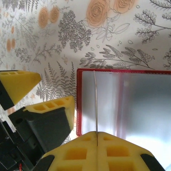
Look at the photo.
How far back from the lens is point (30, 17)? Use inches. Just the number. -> 12.8
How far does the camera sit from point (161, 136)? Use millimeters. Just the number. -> 132
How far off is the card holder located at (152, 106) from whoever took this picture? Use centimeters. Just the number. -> 13.7
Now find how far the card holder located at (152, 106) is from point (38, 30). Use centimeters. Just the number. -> 27.1
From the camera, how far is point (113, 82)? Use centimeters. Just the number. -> 16.8
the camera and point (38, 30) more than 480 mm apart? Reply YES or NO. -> NO
